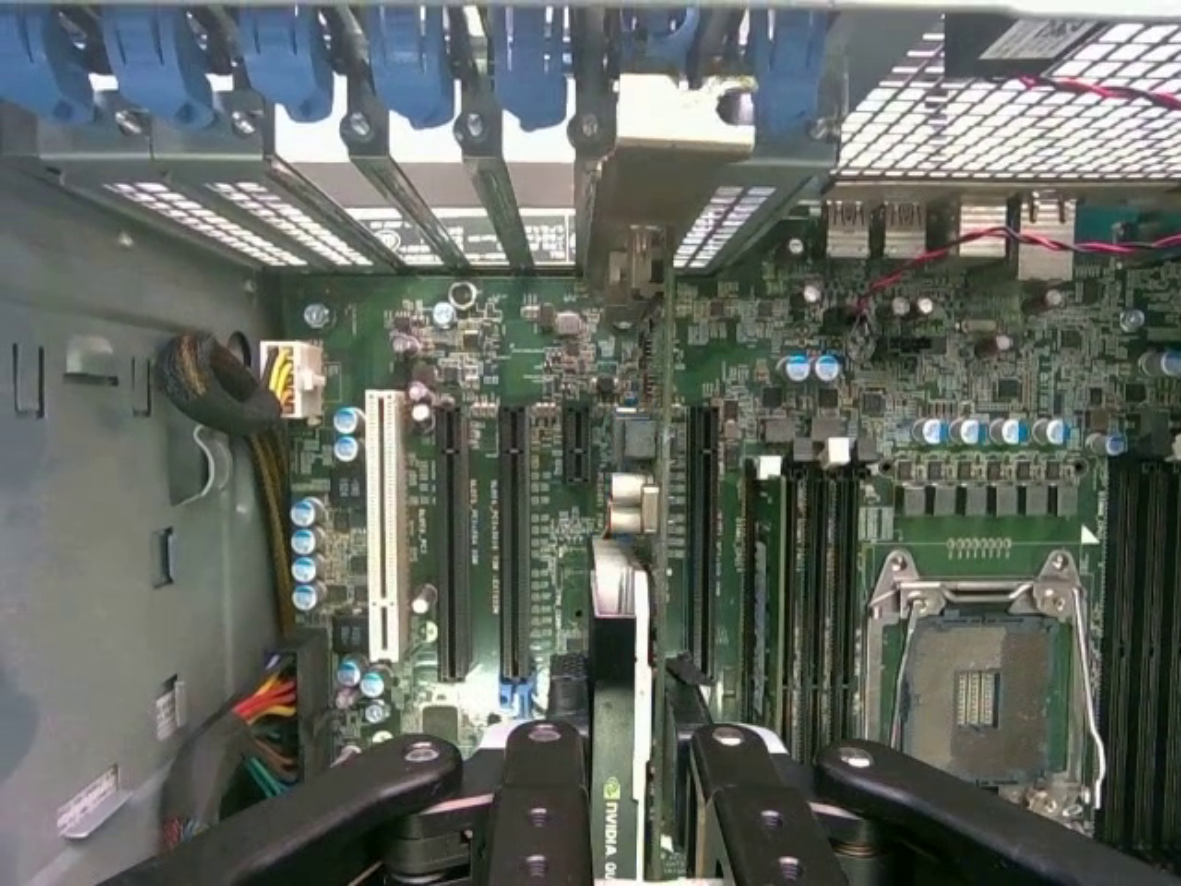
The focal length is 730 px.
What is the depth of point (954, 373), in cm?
24.1
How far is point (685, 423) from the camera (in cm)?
23.9
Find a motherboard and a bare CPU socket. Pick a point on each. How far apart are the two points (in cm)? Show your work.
Motherboard: pixel (923, 370), depth ≈ 24.0 cm
Bare CPU socket: pixel (977, 693), depth ≈ 24.5 cm
Difference in the image plane ≈ 11.1 cm
Depth difference = 24.5 − 24.0 = 0.5 cm
Total distance = √(difference in the image plane² + depth difference²) = √(11.1² + 0.5²) = 11.1 cm
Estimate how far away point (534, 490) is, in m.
0.241
